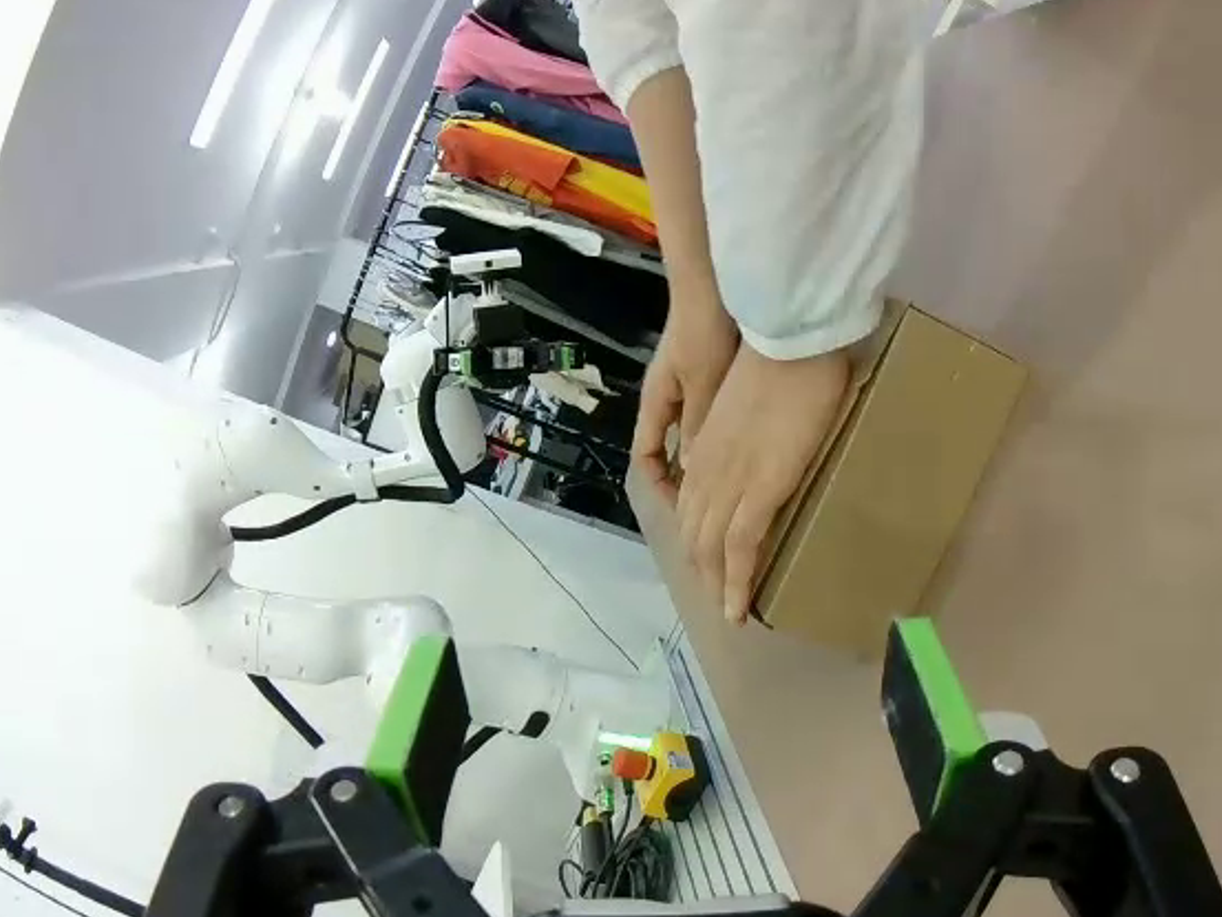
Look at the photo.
The estimated length of the box at pixel (858, 546) is 178 mm.
Relative to the camera, the box at pixel (858, 546) sits at a depth of 405 mm.
